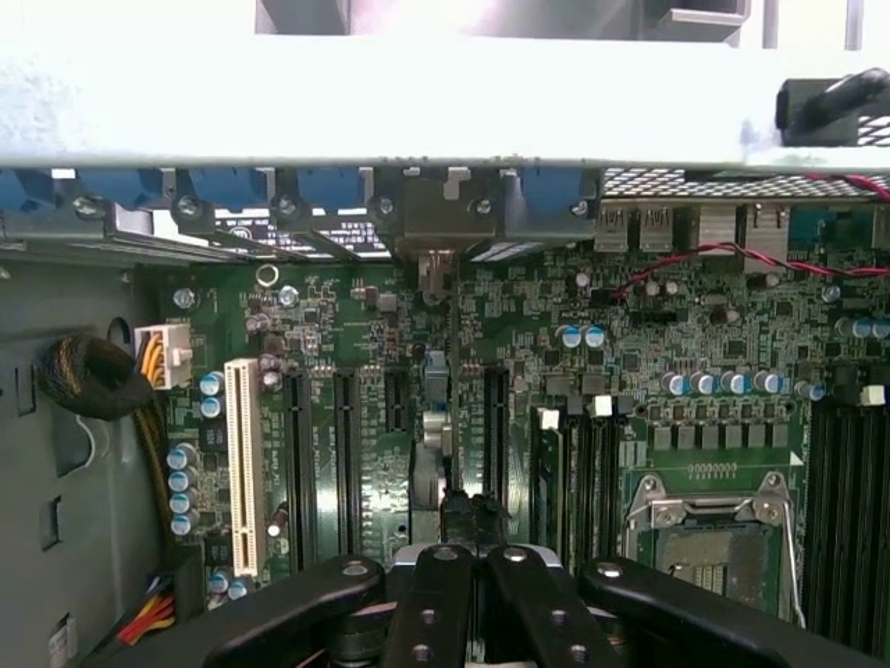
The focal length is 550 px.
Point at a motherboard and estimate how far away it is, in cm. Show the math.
Position in the image: (629, 397)
Endpoints: (168, 428), (858, 417)
Size in pixels = √((858 − 168)² + (428 − 417)²) = 690 px
Physical size ≈ 29.2 cm
Depth = focal length × physical size ÷ size in pixels = 550 × 29.2 ÷ 690 = 23.3 cm
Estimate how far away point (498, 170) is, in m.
0.112
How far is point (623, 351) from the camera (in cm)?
23.0
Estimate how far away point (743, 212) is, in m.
0.200
